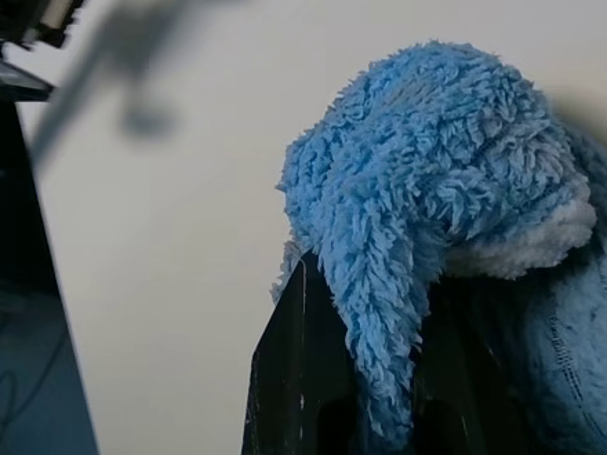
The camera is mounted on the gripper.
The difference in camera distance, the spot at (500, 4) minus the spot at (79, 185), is -19.1 centimetres.
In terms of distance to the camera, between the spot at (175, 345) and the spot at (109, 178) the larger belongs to the spot at (109, 178).
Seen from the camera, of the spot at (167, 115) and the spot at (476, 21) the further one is the spot at (167, 115).
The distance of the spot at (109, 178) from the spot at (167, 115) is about 5.8 centimetres.
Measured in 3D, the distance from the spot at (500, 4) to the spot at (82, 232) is 25.4 centimetres.
